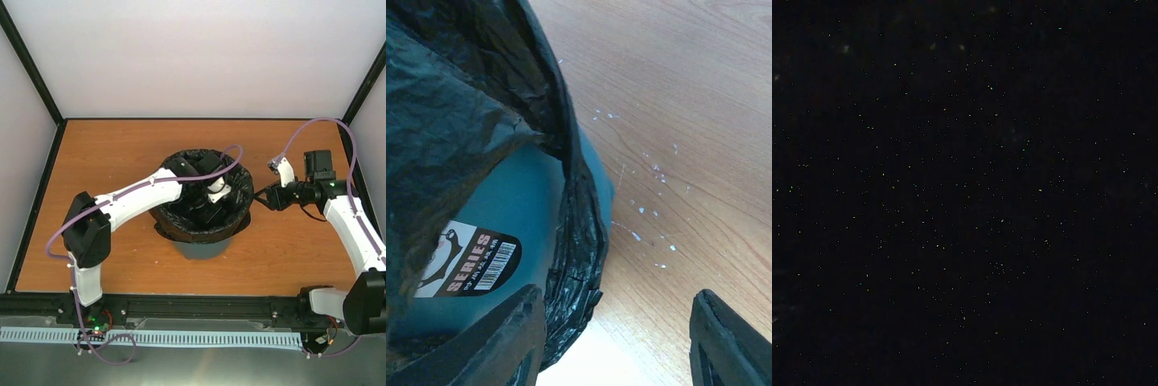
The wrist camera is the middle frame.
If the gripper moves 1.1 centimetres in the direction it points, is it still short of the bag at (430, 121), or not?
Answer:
Yes
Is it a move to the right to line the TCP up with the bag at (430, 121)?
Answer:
No
